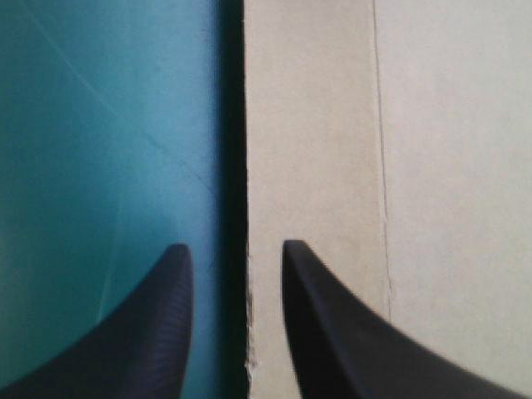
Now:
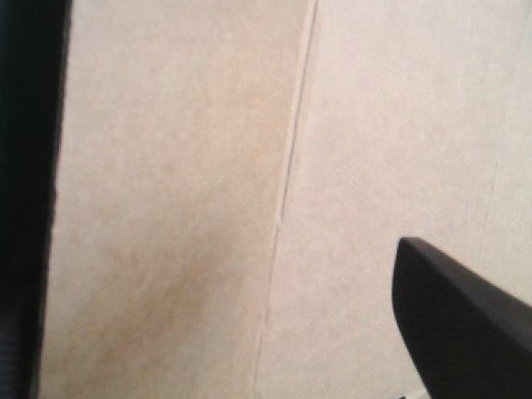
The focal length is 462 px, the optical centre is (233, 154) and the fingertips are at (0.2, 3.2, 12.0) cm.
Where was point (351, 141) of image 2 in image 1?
[432, 168]
